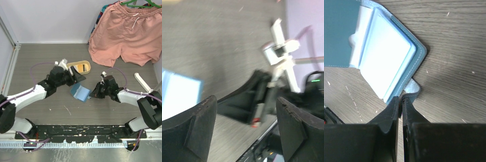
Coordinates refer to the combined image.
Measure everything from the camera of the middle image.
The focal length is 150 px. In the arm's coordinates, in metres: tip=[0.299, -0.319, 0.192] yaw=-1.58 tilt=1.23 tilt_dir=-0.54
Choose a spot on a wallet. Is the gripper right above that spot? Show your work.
Wallet: at (172, 98)
Going straight down, the gripper lands at: (171, 97)
Gap right in the image ≈ 0.003 m
Gap up in the image ≈ -0.002 m
Image right, in the arm's axes = (cos(yaw), sin(yaw)) = (cos(-1.58), sin(-1.58)) = (-0.009, -1.000)
Image up, in the arm's axes = (-sin(yaw), cos(yaw)) = (1.000, -0.009)
Move = gap right × image right + gap up × image up = 0.003 × (-0.009, -1.000) + (-0.002) × (1.000, -0.009) = (-0.002, -0.003) m
Goal = tip + move = (0.299, -0.319) + (-0.002, -0.003) = (0.297, -0.322) m
Distance to move = √((-0.002)² + (-0.003)²) = 0.004 m
Lined up (within 0.02 m)? 0.004 < 0.02, so yes
